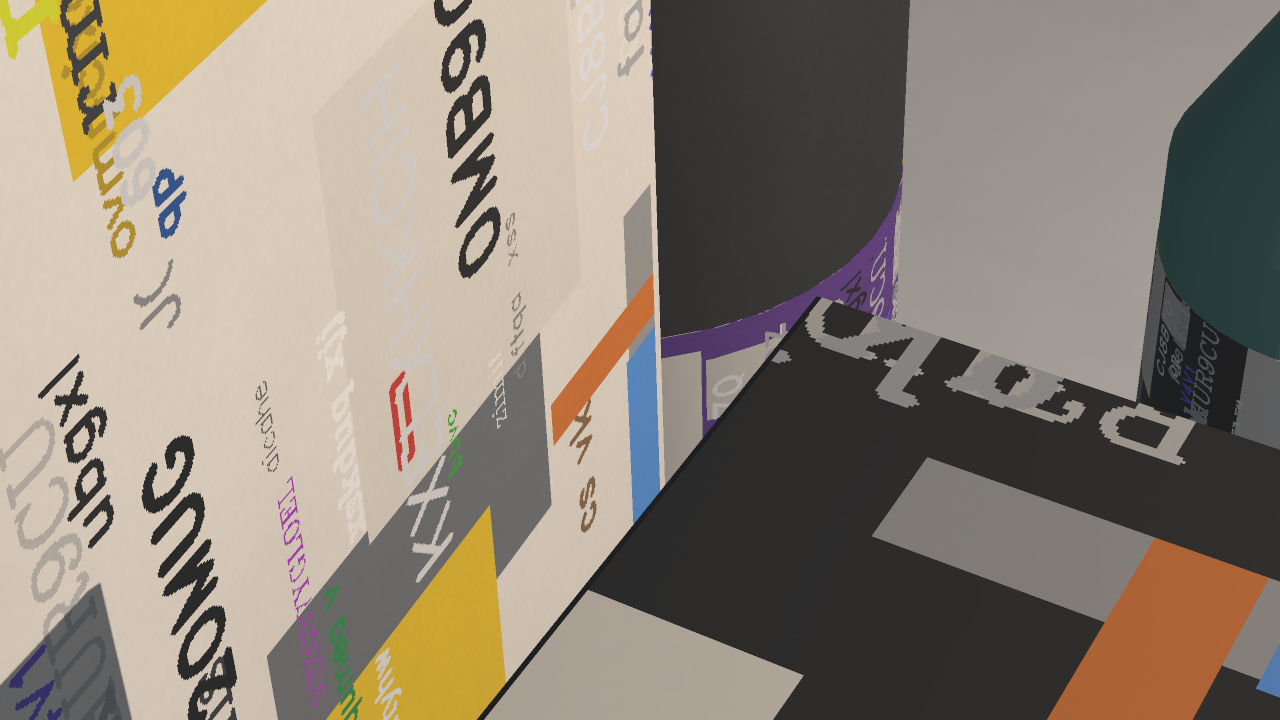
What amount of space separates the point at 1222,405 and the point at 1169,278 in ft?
0.076

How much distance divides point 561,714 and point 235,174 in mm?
63

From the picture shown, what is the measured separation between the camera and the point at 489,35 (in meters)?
0.230

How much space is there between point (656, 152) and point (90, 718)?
0.160 metres

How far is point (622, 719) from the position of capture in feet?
0.497

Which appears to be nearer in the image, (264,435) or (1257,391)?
(264,435)

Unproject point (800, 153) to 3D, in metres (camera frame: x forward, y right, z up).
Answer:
(0.355, 0.022, 0.028)

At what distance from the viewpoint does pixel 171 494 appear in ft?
0.664

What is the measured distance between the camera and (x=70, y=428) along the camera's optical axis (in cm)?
18.7

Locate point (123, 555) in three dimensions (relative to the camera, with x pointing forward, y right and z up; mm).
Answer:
(199, -39, -15)

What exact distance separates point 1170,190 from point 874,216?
0.086 meters

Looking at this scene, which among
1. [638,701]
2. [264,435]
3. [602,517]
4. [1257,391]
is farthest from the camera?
[1257,391]

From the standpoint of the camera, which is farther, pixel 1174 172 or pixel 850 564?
pixel 1174 172

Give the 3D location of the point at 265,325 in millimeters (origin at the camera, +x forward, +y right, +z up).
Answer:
(209, -30, 3)

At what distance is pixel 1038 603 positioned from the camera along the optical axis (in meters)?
0.157

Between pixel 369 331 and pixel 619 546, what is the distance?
6.8 centimetres

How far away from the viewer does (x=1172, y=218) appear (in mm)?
444

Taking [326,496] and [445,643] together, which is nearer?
[326,496]

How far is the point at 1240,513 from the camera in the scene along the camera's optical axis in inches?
6.41

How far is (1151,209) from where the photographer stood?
0.639 meters

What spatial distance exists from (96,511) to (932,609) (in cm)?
6.8

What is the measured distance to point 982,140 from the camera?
66.2cm

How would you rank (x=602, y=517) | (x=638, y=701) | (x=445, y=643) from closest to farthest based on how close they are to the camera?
(x=638, y=701)
(x=445, y=643)
(x=602, y=517)
